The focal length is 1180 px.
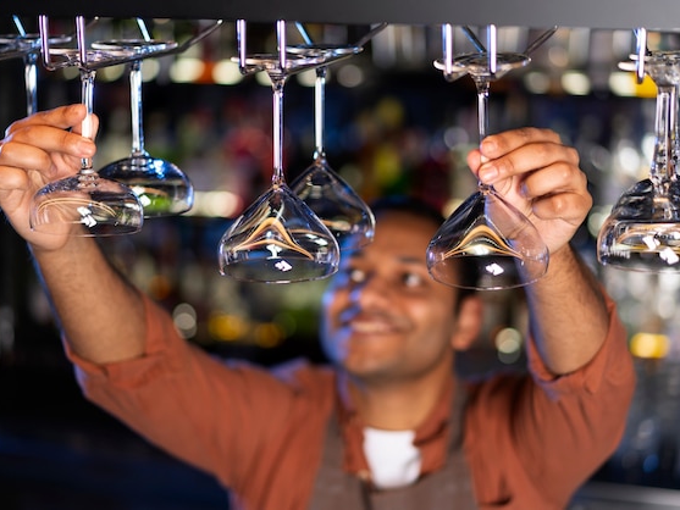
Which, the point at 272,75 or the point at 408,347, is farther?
the point at 408,347

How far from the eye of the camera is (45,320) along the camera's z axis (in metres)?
3.89

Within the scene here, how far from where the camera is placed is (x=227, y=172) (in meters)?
3.76

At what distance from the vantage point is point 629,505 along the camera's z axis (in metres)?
2.92

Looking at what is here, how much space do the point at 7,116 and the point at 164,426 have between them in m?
1.98

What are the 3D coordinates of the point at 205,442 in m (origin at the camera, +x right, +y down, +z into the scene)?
(-0.25, 0.35, 2.18)

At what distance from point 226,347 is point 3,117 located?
1.01m

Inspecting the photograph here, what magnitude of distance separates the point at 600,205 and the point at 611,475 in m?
0.80

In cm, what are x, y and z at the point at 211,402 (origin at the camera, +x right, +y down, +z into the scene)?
(-23, 27, 216)

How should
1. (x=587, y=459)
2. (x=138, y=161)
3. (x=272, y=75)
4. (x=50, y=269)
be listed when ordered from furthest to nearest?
1. (x=587, y=459)
2. (x=50, y=269)
3. (x=138, y=161)
4. (x=272, y=75)

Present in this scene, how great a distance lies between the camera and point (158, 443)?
215 centimetres

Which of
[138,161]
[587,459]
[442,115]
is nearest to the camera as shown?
[138,161]

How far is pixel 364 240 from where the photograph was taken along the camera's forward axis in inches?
52.6

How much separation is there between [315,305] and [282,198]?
265 cm

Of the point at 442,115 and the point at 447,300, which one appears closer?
the point at 447,300

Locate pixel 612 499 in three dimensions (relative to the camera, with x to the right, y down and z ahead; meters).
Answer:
(0.67, 0.61, 2.92)

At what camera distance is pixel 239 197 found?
3.75 meters

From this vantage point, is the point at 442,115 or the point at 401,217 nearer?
the point at 401,217

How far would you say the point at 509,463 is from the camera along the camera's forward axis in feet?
7.00

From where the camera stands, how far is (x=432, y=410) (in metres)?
2.30

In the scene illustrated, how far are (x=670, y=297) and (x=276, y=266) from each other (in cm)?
243

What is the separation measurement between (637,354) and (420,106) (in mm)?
980

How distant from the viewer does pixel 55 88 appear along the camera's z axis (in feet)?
12.3
